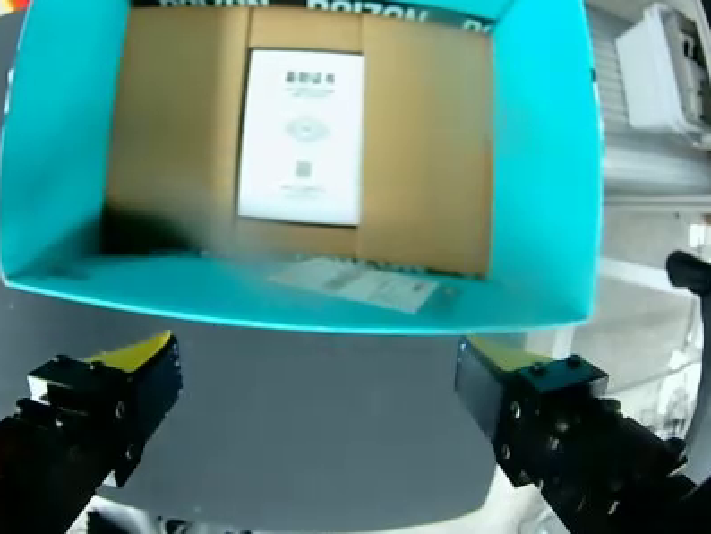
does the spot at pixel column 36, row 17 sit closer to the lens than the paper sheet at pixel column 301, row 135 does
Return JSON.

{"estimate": true}

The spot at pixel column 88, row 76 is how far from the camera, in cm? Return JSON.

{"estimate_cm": 24.3}

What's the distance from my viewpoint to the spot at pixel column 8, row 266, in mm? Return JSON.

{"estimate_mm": 178}

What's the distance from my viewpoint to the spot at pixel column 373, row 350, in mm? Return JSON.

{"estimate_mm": 370}

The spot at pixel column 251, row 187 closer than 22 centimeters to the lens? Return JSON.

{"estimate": false}

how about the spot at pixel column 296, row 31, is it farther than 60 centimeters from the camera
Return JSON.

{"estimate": false}

